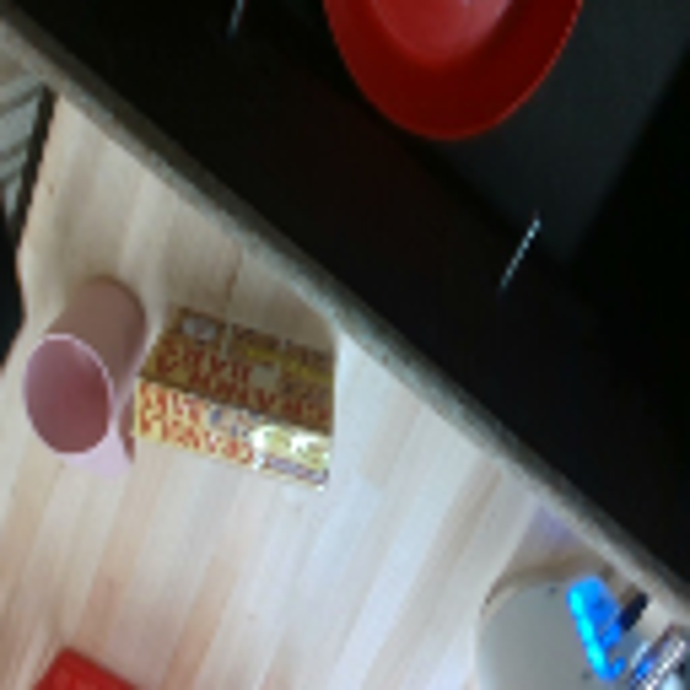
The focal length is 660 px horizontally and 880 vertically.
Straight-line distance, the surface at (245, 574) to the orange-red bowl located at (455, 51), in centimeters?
roughly 43.5 centimeters

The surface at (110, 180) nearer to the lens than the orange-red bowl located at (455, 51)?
nope

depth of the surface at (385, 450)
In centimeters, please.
The surface at (385, 450) sits about 57.5 centimeters away.

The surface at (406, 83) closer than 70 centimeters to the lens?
yep

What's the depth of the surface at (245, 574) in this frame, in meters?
The surface at (245, 574) sits about 0.633 meters away.

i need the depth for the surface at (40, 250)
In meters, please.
0.540 meters from the camera.

